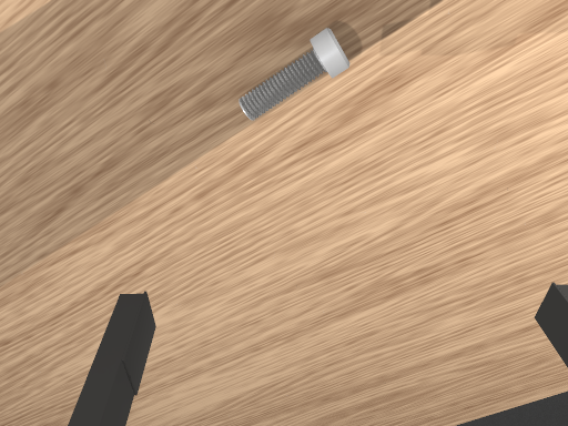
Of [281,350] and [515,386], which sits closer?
[281,350]

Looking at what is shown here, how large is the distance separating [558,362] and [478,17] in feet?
1.277

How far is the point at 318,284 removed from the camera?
0.365 meters

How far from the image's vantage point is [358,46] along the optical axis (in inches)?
9.70

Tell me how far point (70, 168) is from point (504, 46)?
0.290 metres

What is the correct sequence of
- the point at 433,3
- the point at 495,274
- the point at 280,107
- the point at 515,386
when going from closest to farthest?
the point at 433,3
the point at 280,107
the point at 495,274
the point at 515,386

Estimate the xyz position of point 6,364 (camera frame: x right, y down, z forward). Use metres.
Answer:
(-0.278, 0.152, 0.417)

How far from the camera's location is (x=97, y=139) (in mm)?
276

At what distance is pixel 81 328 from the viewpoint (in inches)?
15.31

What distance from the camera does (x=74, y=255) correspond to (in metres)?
0.335

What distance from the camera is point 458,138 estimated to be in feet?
0.933

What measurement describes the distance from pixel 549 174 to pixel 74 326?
41.9 cm

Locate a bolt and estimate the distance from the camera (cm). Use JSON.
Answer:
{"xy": [297, 74], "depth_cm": 23.7}

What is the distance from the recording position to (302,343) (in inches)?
16.27

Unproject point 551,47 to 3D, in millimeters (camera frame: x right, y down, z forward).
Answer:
(161, -100, 250)

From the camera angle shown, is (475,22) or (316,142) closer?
(475,22)

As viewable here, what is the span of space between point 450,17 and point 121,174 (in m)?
0.233

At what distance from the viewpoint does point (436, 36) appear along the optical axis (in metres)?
0.244
